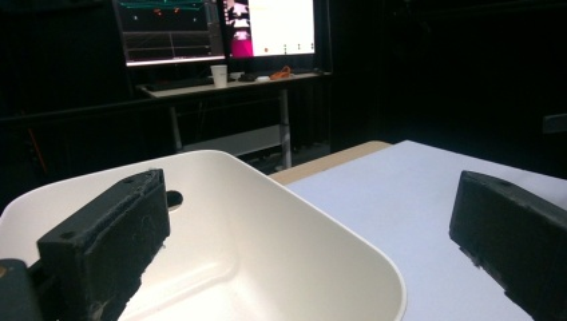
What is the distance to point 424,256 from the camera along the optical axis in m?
0.359

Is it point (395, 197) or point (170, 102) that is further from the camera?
point (170, 102)

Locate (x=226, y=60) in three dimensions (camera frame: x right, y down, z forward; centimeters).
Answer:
(-33.8, -59.3, 172.2)

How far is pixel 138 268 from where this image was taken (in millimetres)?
69

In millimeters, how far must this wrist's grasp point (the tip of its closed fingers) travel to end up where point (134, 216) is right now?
65

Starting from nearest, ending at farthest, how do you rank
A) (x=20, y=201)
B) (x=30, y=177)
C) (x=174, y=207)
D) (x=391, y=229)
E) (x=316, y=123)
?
(x=20, y=201) → (x=174, y=207) → (x=391, y=229) → (x=30, y=177) → (x=316, y=123)

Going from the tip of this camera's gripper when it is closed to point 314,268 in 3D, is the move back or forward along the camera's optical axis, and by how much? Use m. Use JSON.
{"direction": "forward", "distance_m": 0.100}

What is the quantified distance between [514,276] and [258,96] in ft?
6.957

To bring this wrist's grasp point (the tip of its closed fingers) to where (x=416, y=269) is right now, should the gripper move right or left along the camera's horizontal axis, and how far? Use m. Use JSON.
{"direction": "right", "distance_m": 0.147}

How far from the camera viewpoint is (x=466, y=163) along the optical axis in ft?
1.970

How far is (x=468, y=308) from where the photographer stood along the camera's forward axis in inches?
11.29

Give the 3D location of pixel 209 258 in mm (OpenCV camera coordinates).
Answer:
(-90, 119, 351)

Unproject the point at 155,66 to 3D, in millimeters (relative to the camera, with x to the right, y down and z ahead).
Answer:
(-668, -494, 1511)

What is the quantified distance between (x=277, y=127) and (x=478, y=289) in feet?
6.245

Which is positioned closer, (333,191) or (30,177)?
(333,191)

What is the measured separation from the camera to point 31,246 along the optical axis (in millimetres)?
245

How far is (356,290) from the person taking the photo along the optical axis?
17.7cm

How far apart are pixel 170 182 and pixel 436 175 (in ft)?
1.589

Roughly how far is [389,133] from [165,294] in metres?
1.359

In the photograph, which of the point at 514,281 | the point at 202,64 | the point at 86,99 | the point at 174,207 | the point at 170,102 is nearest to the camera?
the point at 514,281

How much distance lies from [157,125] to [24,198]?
1546 mm

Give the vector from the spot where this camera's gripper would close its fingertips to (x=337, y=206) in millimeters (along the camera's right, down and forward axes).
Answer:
(79, 68, 363)

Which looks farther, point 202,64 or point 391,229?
point 202,64

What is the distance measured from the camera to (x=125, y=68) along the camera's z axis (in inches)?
49.08

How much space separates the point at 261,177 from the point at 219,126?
1809mm

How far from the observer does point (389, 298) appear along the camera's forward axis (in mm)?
144

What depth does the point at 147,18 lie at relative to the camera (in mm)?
1431
